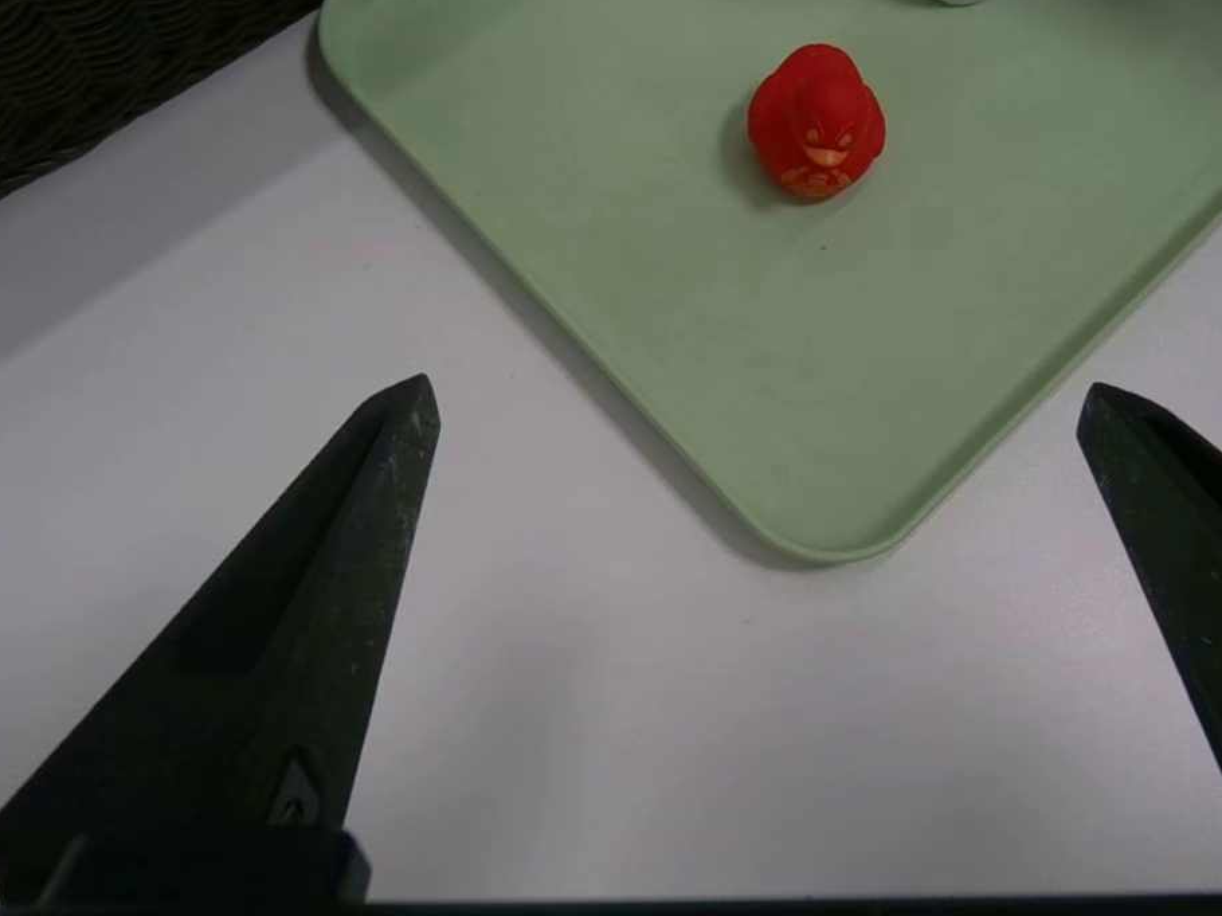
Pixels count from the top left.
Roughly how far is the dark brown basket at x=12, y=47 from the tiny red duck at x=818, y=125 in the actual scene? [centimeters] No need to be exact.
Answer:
Around 22 centimeters, point to point.
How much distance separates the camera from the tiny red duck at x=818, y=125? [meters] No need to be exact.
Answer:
I'd say 0.27 meters.
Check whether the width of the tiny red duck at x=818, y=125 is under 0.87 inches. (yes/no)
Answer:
No.
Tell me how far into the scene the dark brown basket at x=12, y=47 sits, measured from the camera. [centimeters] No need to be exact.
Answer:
Depth: 23 centimeters.
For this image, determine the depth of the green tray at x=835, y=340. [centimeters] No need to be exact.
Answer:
29 centimeters or so.
